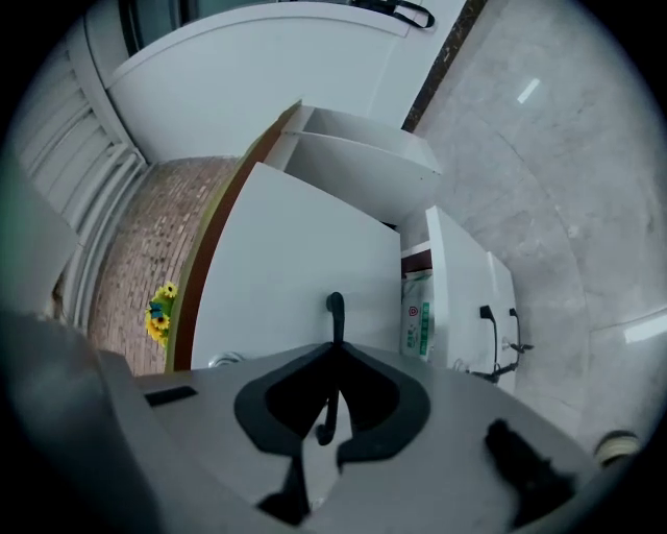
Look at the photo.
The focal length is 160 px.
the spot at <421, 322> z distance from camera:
22 centimeters
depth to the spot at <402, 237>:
91 centimeters
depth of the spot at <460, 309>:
11 centimeters
